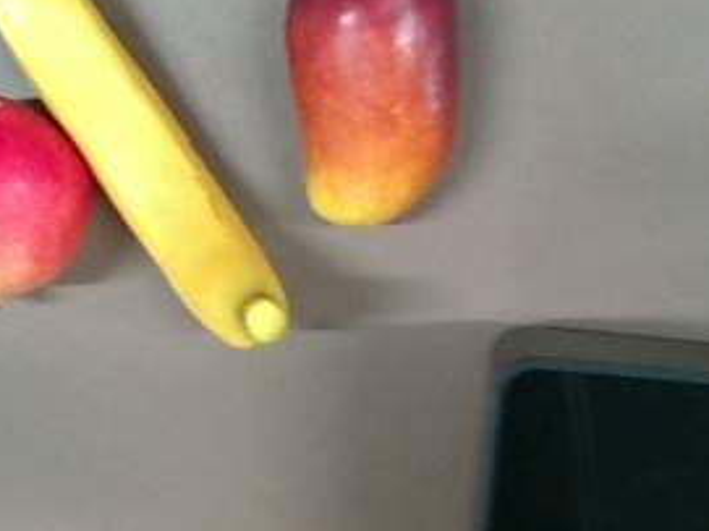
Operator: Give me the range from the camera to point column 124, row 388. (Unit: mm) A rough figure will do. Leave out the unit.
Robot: 482
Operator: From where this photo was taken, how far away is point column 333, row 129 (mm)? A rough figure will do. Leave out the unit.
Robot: 399
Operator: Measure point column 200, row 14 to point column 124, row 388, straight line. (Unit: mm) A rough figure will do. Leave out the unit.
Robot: 170
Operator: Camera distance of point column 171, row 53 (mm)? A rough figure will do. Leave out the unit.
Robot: 453
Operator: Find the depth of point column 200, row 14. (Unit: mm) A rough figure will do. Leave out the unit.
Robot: 449
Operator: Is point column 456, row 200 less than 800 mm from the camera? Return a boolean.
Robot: True
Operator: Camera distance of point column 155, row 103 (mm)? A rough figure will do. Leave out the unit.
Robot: 433
